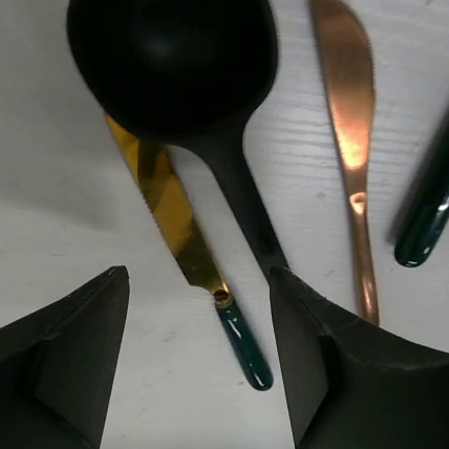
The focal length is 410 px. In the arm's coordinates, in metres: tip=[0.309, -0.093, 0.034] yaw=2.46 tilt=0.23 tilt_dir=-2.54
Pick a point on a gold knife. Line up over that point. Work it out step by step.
Gold knife: at (178, 230)
Going straight down, the gripper lands at: (193, 240)
Gap right in the image: about -0.006 m
Gap up in the image: about 0.006 m
Image right, in the arm's axes = (cos(yaw), sin(yaw)) = (cos(2.46), sin(2.46)) = (-0.777, 0.630)
Image up, in the arm's axes = (-sin(yaw), cos(yaw)) = (-0.630, -0.777)
Move = gap right * image right + gap up * image up = -0.006 * (-0.777, 0.630) + 0.006 * (-0.630, -0.777) = (0.001, -0.008) m
Target = tip + move = (0.309, -0.093) + (0.001, -0.008) = (0.310, -0.101) m
Distance to move = sqrt(0.001^2 + (-0.008)^2) = 0.008 m
Already lined up (within 0.02 m)? 0.008 < 0.02, so yes
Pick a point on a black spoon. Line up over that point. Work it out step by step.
Black spoon: at (172, 51)
Going straight down, the gripper lands at: (193, 240)
Gap right in the image: about -0.004 m
Gap up in the image: about 0.079 m
Image right, in the arm's axes = (cos(yaw), sin(yaw)) = (cos(2.46), sin(2.46)) = (-0.777, 0.630)
Image up, in the arm's axes = (-sin(yaw), cos(yaw)) = (-0.630, -0.777)
Move = gap right * image right + gap up * image up = -0.004 * (-0.777, 0.630) + 0.079 * (-0.630, -0.777) = (-0.047, -0.064) m
Target = tip + move = (0.309, -0.093) + (-0.047, -0.064) = (0.262, -0.157) m
Distance to move = sqrt((-0.047)^2 + (-0.064)^2) = 0.079 m
Already lined up (within 0.02 m)? 0.079 >= 0.02, so no
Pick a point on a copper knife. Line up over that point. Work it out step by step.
Copper knife: at (350, 120)
Going straight down, the gripper lands at: (193, 240)
Gap right in the image: about 0.053 m
Gap up in the image: about 0.051 m
Image right, in the arm's axes = (cos(yaw), sin(yaw)) = (cos(2.46), sin(2.46)) = (-0.777, 0.630)
Image up, in the arm's axes = (-sin(yaw), cos(yaw)) = (-0.630, -0.777)
Move = gap right * image right + gap up * image up = 0.053 * (-0.777, 0.630) + 0.051 * (-0.630, -0.777) = (-0.073, -0.006) m
Target = tip + move = (0.309, -0.093) + (-0.073, -0.006) = (0.236, -0.099) m
Distance to move = sqrt((-0.073)^2 + (-0.006)^2) = 0.073 m
Already lined up (within 0.02 m)? 0.073 >= 0.02, so no
